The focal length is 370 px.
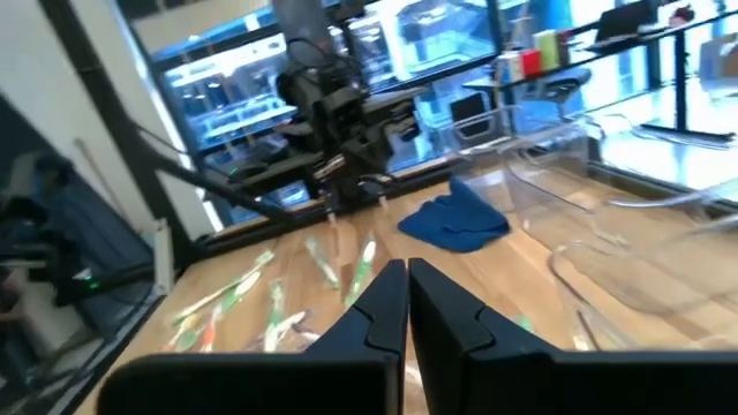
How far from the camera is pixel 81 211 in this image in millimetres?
2396

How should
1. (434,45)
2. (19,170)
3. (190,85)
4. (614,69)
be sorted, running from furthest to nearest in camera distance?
(614,69) → (434,45) → (190,85) → (19,170)

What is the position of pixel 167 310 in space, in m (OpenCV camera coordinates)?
(-0.326, 0.160, 0.577)

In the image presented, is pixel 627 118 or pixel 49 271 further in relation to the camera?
pixel 627 118

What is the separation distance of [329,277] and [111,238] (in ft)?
8.929

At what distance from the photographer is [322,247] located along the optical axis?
25.10 inches

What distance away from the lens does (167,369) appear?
0.034 metres

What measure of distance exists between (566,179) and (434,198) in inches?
8.89

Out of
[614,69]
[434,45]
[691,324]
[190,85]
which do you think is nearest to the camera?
[691,324]

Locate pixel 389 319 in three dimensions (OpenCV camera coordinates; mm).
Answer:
(2, 20, 67)

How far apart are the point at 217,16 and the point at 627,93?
4232 millimetres

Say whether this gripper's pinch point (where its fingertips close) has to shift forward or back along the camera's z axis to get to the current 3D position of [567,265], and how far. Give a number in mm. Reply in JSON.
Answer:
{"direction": "forward", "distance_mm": 283}

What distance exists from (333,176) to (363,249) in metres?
0.121

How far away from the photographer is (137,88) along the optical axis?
111.61 inches

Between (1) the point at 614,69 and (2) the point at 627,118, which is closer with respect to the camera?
(2) the point at 627,118

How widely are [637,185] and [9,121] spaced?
119.91 inches

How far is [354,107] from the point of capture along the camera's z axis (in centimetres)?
55.0

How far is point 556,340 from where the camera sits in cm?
30.4

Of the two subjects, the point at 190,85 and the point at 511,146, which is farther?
the point at 190,85

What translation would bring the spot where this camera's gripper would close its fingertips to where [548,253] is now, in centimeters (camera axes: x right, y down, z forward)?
(18.3, 3.3, 31.4)

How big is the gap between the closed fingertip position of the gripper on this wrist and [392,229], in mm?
508

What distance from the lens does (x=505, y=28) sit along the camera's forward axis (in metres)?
3.673

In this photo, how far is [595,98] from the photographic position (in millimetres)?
4002

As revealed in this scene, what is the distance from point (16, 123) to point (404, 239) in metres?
2.810

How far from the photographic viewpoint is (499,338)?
0.200ft

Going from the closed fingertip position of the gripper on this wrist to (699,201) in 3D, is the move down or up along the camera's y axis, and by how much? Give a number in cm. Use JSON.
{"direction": "up", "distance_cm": 2.6}

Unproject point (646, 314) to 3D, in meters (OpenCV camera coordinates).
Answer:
(0.219, 0.087, 0.302)
